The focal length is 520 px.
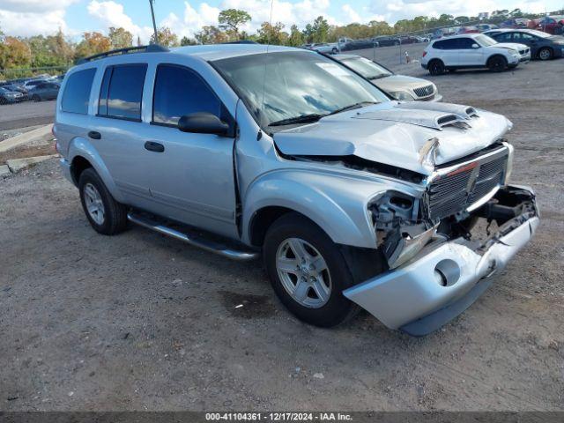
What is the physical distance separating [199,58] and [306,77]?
923 mm

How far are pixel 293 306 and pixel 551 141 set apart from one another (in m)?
7.04

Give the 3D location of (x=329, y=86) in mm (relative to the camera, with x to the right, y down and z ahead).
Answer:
(417, -1102, 4559)

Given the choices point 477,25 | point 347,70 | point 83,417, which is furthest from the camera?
point 477,25

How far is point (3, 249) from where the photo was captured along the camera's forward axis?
605cm

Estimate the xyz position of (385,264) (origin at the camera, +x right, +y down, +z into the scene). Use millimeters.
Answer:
(653, 336, 3254)

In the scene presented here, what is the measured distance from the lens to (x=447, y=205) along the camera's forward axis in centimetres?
342

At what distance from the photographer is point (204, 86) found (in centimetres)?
420

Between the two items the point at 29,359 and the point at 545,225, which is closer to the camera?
the point at 29,359

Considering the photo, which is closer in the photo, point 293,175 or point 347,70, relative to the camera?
point 293,175

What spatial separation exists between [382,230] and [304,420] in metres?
1.18

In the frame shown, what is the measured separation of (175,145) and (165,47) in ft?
3.67

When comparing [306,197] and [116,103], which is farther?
[116,103]

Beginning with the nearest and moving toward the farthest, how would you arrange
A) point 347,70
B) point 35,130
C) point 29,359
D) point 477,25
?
1. point 29,359
2. point 347,70
3. point 35,130
4. point 477,25

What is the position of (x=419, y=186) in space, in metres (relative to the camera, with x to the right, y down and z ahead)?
(0.84, -0.15, 3.17)

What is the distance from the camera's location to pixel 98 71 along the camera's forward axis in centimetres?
558

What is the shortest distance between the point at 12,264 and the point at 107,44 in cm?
7838

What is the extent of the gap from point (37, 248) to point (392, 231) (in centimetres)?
454

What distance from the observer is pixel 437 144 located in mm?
3332

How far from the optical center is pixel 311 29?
54969mm

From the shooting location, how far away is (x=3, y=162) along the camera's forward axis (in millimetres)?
11375

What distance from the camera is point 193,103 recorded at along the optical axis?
431 cm

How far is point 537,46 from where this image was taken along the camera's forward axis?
24500mm
